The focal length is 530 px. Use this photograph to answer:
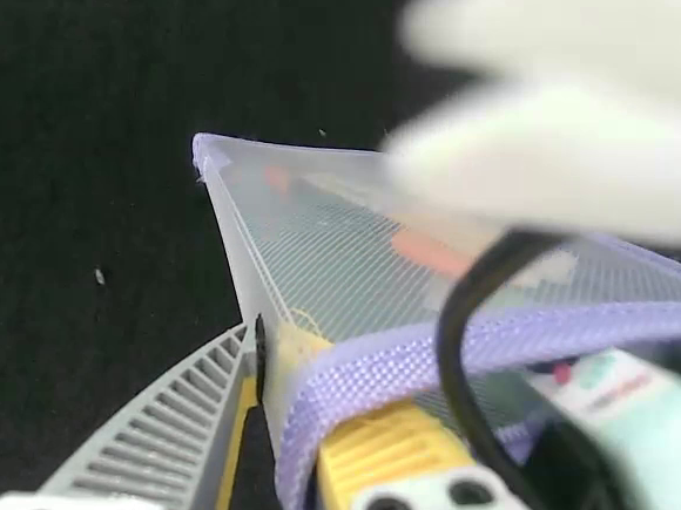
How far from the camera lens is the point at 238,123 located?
0.286 m

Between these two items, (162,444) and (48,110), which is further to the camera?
(48,110)

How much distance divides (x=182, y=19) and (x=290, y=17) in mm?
58

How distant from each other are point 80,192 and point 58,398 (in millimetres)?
108

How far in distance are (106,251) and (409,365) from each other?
223mm

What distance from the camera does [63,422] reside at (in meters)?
0.277

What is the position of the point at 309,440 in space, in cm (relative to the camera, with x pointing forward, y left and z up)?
(9.3, 0.5, -3.2)

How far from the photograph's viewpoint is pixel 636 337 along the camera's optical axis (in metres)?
0.117

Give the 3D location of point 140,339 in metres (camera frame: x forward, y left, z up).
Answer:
(0.282, 0.106, -0.045)

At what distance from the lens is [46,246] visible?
0.898ft

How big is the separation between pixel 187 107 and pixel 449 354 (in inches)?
8.92

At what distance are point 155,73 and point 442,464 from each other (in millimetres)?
260

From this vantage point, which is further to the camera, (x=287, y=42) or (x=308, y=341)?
(x=287, y=42)

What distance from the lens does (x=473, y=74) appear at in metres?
0.306

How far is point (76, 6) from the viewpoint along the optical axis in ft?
0.896

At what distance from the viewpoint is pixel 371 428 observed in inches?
3.70

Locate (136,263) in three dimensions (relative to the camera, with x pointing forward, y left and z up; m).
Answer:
(0.280, 0.108, -0.004)

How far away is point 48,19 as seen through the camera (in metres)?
0.271

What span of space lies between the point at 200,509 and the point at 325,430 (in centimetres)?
2.3

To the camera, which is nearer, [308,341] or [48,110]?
[308,341]

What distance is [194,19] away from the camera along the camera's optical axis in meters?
0.281
